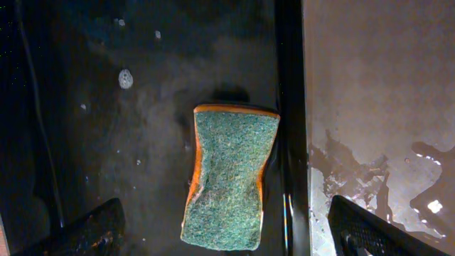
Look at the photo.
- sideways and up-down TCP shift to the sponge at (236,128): 0.6 cm to the right, 1.0 cm up
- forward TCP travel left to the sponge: 5.7 cm
